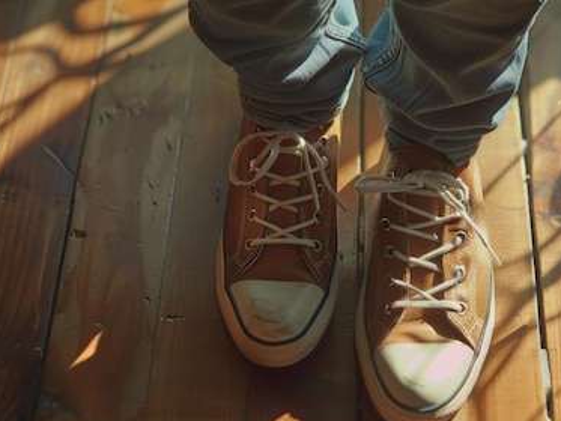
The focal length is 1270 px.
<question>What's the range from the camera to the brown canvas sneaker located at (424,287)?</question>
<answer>1073 millimeters</answer>
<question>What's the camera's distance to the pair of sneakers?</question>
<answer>1070 millimeters</answer>
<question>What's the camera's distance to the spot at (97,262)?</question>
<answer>1149 millimeters</answer>
